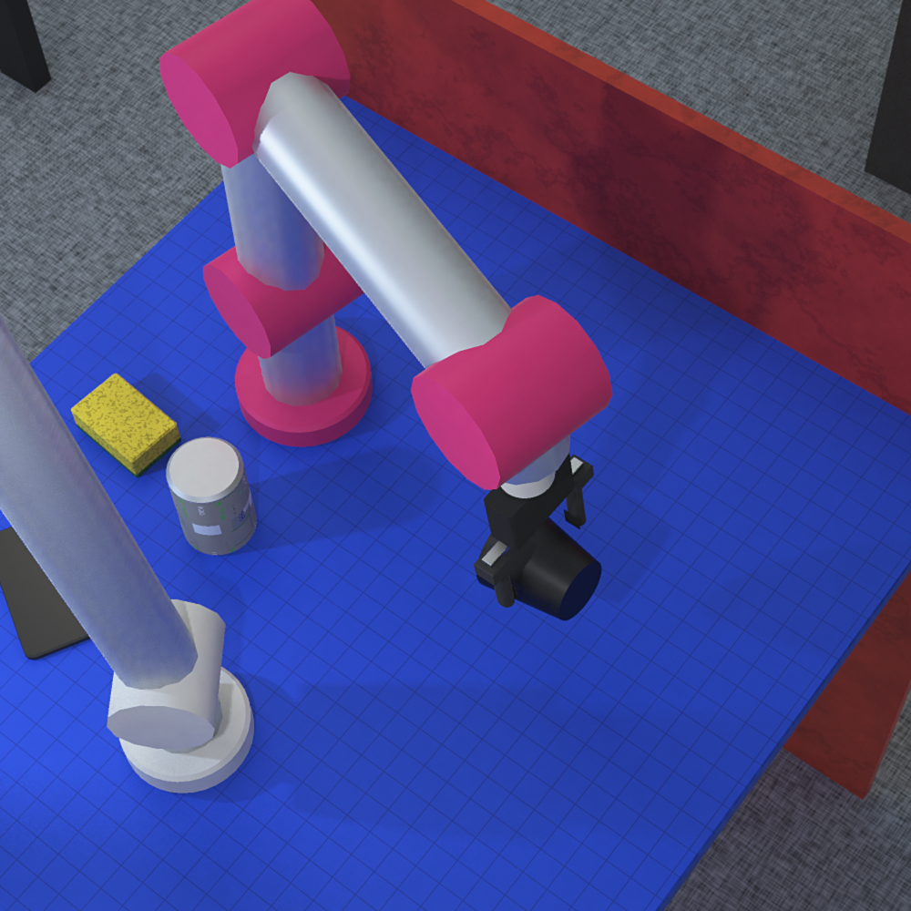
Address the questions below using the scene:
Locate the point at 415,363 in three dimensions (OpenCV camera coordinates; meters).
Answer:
(-0.042, -0.097, 1.973)

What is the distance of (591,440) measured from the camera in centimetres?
191.4

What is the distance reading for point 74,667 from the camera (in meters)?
1.799

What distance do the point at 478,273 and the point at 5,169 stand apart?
2058mm

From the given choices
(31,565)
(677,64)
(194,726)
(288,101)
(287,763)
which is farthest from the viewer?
(677,64)

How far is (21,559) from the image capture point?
6.083ft

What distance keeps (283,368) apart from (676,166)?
0.440 metres

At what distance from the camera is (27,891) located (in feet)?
5.517

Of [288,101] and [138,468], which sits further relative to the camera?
[138,468]

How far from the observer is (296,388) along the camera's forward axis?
1.881 m

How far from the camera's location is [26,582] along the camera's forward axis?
1840 mm

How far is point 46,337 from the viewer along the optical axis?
312.6cm

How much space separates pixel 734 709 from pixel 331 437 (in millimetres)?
493

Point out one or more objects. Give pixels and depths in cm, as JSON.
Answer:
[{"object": "can", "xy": [211, 496], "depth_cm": 176.7}, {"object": "cup", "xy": [551, 572], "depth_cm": 164.7}]

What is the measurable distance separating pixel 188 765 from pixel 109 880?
12.2cm

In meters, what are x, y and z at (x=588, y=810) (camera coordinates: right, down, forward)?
(0.121, 0.322, 1.703)

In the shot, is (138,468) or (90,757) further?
(138,468)

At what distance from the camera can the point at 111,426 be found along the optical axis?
190.5 centimetres
